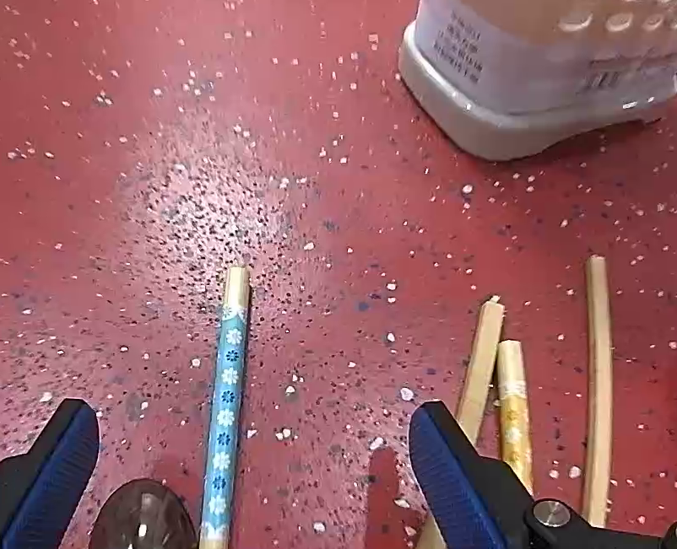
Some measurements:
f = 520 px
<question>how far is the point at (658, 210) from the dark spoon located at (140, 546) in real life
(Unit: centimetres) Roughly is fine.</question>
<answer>Roughly 24 centimetres</answer>
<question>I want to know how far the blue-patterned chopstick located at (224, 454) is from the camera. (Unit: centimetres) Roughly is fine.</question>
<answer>Roughly 13 centimetres</answer>
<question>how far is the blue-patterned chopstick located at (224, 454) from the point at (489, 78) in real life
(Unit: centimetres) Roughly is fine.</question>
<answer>Roughly 15 centimetres</answer>
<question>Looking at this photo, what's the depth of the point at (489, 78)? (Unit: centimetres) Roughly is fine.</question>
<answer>Roughly 18 centimetres</answer>
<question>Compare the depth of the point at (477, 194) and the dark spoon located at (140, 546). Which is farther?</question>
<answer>The point at (477, 194)</answer>
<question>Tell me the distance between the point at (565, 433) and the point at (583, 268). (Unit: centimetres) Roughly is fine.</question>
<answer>Roughly 6 centimetres</answer>
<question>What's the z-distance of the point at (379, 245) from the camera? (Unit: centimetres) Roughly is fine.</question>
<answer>Roughly 18 centimetres</answer>
